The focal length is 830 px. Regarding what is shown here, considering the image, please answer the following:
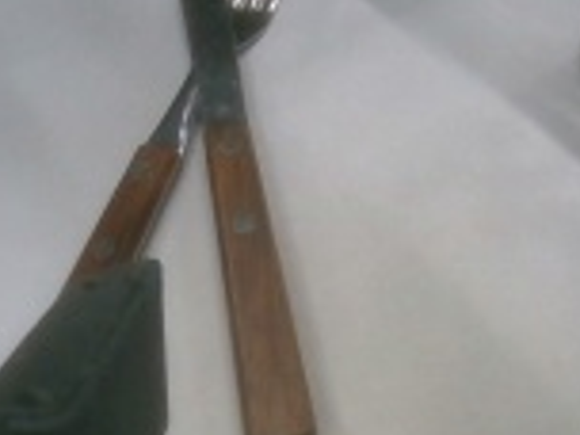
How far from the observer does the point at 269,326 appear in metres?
0.198

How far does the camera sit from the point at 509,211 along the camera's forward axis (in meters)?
0.214

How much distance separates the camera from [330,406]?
194 mm

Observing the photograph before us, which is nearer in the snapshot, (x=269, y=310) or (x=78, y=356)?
(x=78, y=356)

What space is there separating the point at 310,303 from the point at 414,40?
0.094 m

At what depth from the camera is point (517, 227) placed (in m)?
0.211

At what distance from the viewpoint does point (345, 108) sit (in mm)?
246

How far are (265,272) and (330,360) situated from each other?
2.7 cm

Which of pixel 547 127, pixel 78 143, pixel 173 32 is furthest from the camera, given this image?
pixel 173 32

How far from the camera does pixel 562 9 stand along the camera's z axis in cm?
25.2

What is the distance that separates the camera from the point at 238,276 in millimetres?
208

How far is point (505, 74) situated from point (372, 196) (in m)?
0.056

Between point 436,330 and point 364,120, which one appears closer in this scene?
point 436,330

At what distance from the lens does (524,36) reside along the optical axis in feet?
0.815

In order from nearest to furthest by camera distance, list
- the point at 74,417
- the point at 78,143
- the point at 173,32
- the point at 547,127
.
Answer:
1. the point at 74,417
2. the point at 547,127
3. the point at 78,143
4. the point at 173,32

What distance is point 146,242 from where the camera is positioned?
23.2 centimetres

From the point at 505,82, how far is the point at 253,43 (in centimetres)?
8.1

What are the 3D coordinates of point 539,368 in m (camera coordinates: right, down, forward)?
(0.058, 0.035, 0.189)

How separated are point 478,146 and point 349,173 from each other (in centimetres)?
3.6

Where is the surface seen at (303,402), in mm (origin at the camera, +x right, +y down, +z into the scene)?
(3, 42, 186)

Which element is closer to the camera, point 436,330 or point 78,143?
point 436,330

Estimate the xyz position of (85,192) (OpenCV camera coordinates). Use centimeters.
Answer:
(-6.0, -0.7, 24.8)

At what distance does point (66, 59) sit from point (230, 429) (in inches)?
5.85
